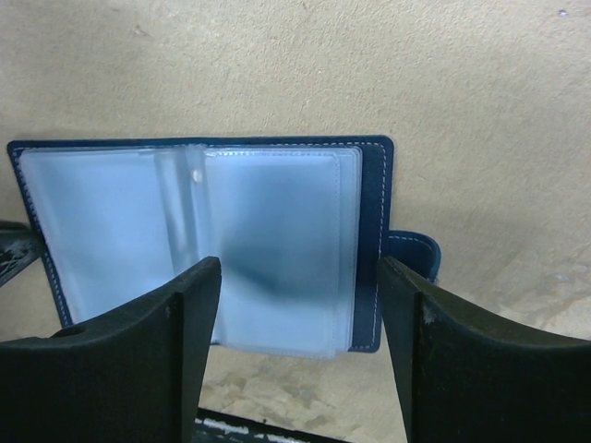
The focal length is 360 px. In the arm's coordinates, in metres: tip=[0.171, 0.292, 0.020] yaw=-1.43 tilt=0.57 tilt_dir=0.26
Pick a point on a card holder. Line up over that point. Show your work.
Card holder: pixel (127, 212)
Spot straight below the gripper: (300, 256)
Error right in the image ≈ -0.074 m
Error up in the image ≈ 0.020 m
Image right, in the arm's axes = (cos(yaw), sin(yaw)) = (cos(-1.43), sin(-1.43)) = (0.140, -0.990)
Image up, in the arm's axes = (-sin(yaw), cos(yaw)) = (0.990, 0.140)
Move = error right × image right + error up × image up = -0.074 × (0.140, -0.990) + 0.020 × (0.990, 0.140) = (0.009, 0.076) m
New position = tip + move = (0.171, 0.292) + (0.009, 0.076) = (0.180, 0.368) m
Length of the move = √(0.009² + 0.076²) = 0.077 m
Lined up before moving (within 0.02 m)? 0.077 ≥ 0.02, so no
